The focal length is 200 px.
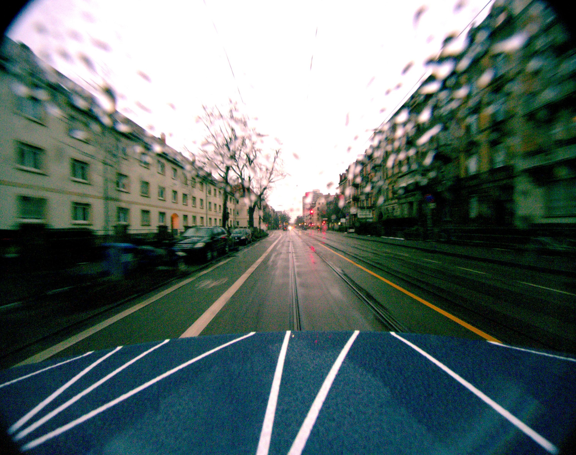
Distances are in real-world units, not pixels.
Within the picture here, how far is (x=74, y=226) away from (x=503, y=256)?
25121mm

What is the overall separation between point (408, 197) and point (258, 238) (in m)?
20.1

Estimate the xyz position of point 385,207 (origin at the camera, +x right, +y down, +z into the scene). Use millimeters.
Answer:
(17313, -3968, 36483)

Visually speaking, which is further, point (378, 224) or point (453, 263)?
point (378, 224)

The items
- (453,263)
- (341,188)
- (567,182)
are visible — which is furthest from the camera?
(341,188)

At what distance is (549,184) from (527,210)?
1.98 meters

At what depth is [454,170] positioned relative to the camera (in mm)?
20979

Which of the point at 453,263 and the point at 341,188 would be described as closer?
the point at 453,263

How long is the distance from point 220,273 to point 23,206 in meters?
13.3

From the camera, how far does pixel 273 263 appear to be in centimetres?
935

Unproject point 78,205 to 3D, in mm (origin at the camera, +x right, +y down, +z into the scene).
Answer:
(-14893, -1695, 14308)

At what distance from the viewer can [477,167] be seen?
18.8 metres

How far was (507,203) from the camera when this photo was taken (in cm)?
1614

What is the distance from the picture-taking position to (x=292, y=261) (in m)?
9.59

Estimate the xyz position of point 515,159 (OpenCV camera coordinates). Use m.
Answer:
(17.23, -5.33, 15.41)

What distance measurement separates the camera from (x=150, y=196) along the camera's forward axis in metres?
21.6

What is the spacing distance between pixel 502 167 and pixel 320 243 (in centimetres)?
1567

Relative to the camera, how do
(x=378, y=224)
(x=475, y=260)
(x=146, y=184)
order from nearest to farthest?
(x=475, y=260)
(x=146, y=184)
(x=378, y=224)

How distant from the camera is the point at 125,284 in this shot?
20.0 ft

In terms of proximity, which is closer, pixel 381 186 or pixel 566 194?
pixel 566 194

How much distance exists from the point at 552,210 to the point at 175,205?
1362 inches

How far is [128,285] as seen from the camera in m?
5.98

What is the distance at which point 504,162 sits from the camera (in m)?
16.3
